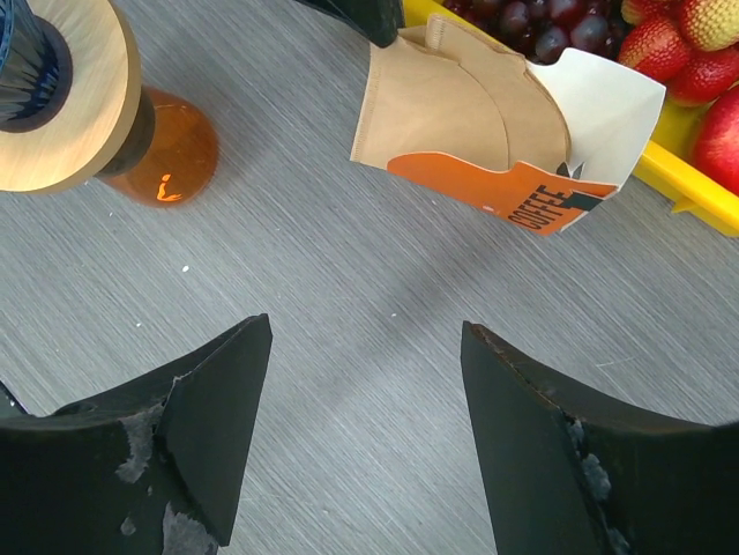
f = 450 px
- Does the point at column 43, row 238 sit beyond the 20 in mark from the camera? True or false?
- false
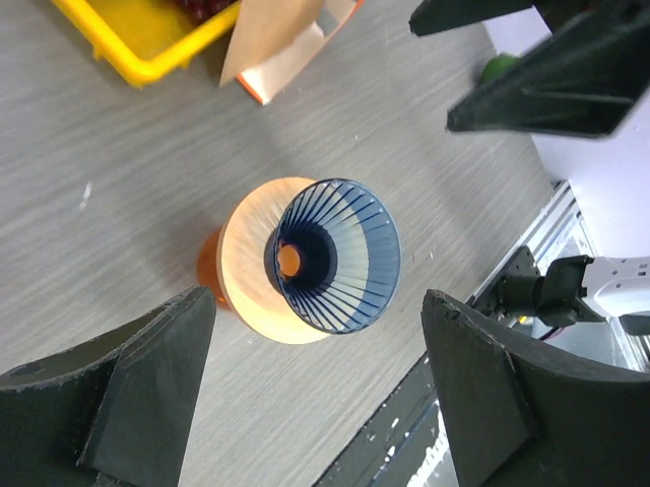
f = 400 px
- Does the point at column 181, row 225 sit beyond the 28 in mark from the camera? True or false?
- false
